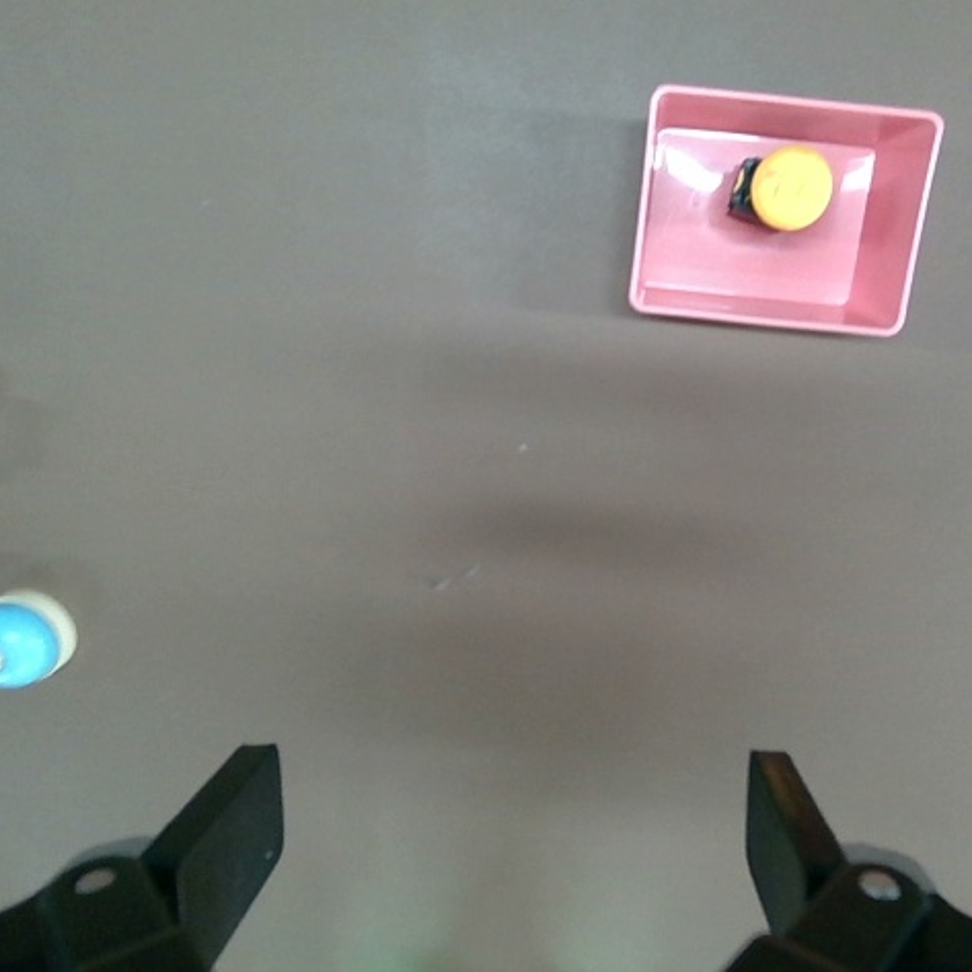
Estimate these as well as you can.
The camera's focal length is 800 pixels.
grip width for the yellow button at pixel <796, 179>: 0.040 m
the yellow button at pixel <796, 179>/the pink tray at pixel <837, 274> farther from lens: the pink tray
